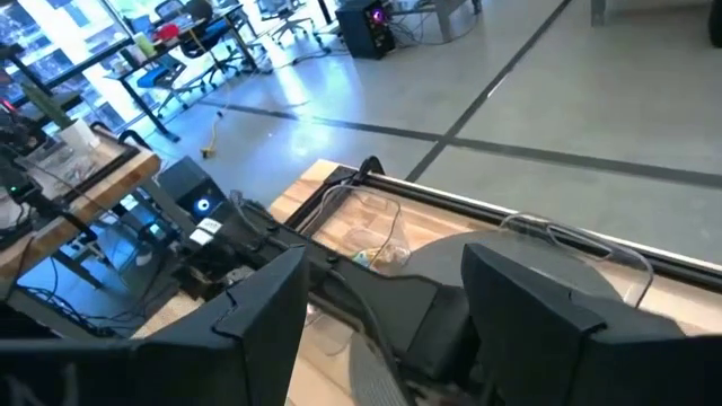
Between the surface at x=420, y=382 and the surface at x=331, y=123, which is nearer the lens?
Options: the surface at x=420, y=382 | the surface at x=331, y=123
the surface at x=420, y=382
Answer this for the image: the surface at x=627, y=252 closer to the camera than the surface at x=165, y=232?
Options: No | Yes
Yes
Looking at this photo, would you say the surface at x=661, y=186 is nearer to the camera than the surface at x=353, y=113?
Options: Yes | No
Yes
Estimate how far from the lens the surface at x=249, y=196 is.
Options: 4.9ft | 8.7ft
8.7ft
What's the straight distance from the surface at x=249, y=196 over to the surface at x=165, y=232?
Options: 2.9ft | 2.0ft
2.0ft
